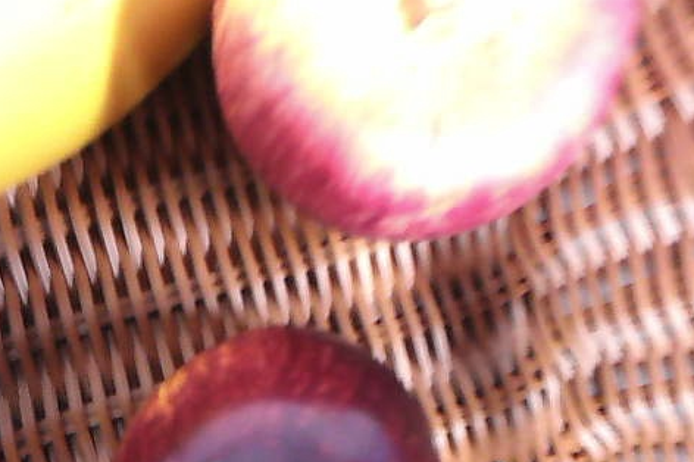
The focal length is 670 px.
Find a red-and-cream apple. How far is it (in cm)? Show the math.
Position in the image: (424, 90)
Edge pixels: (221, 105), (610, 105)
Size in the image = 610 − 221 = 389 px
Real size ≈ 6.2 cm
Depth = focal length × real size / size in the image = 670 × 6.2 / 389 = 10.7 cm
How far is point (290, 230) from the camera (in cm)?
16.0
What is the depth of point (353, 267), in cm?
16.1
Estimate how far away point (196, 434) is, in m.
0.097
